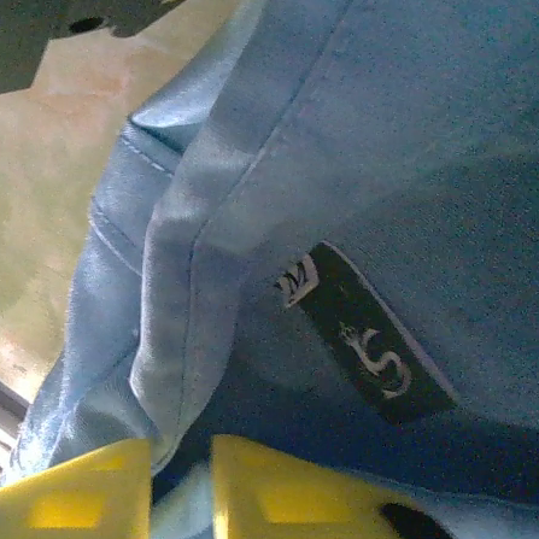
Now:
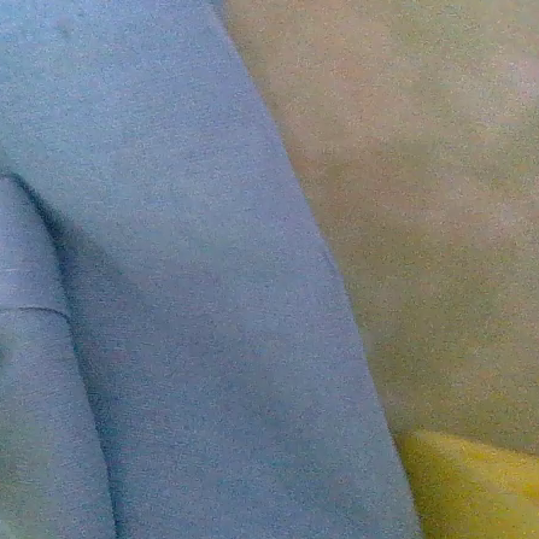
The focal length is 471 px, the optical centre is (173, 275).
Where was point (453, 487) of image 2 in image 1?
on the gripper
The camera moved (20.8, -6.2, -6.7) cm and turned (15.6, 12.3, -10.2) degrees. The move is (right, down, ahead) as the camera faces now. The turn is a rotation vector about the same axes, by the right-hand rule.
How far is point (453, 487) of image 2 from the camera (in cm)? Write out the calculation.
In image 1: it moves with the camera, so can't triangulate
Estimated depth ≈ 7.6 cm
